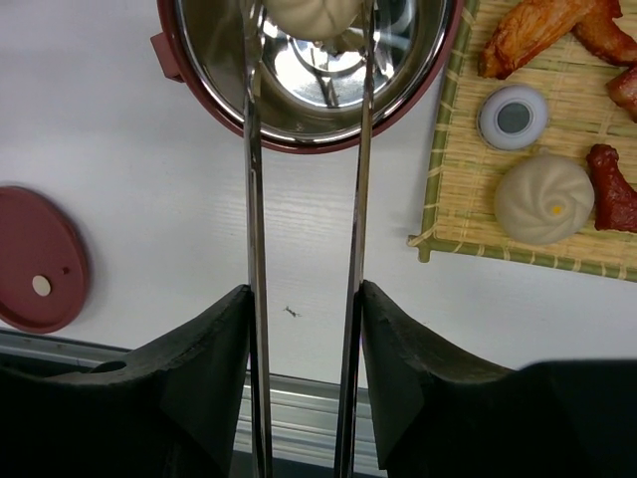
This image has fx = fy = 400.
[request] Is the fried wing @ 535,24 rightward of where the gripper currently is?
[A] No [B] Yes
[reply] B
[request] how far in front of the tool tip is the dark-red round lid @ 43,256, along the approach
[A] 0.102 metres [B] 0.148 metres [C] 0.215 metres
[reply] B
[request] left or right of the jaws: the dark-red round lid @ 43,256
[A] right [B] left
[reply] B
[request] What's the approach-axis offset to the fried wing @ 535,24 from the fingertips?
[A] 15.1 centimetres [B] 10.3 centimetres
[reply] A
